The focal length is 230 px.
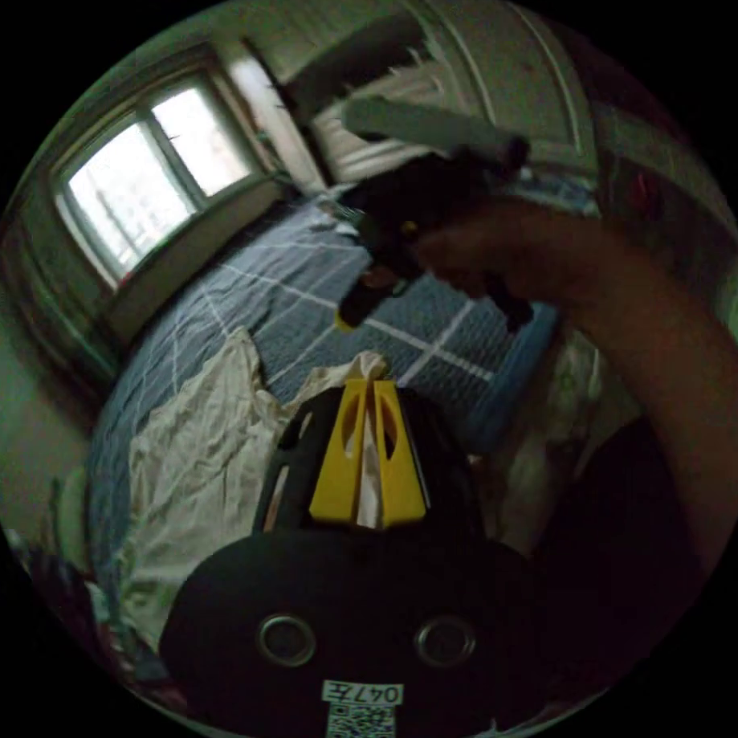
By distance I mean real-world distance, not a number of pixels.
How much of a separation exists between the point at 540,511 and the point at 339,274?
628 mm

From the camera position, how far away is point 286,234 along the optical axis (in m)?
1.165

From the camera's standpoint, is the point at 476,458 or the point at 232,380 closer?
the point at 476,458

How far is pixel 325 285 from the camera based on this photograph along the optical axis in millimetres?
566

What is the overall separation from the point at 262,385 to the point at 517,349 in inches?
16.71

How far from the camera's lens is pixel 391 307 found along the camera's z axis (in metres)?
0.409

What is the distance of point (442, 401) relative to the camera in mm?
265

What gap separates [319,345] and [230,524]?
1.098 feet

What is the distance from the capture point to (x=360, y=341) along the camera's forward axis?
0.383 metres

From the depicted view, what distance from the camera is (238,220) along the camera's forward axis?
5.680ft

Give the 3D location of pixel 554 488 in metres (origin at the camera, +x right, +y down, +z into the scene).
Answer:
(0.195, 0.122, 0.167)

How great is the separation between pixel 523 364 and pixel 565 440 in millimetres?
108

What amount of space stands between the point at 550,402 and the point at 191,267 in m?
2.575

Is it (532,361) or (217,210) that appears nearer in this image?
(532,361)

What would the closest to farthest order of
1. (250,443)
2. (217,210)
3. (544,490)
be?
(544,490) → (250,443) → (217,210)

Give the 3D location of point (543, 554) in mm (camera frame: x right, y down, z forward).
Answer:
(173, 180, 133)

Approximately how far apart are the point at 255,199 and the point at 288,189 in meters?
0.342

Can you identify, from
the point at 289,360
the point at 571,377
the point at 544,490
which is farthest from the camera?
the point at 289,360

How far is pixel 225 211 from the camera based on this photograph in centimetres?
159.8

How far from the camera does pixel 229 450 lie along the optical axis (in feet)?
1.045

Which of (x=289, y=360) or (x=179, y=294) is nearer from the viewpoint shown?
(x=289, y=360)

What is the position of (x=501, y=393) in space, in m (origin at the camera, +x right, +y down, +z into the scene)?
(0.158, 0.027, 0.241)

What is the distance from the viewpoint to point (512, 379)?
245 mm
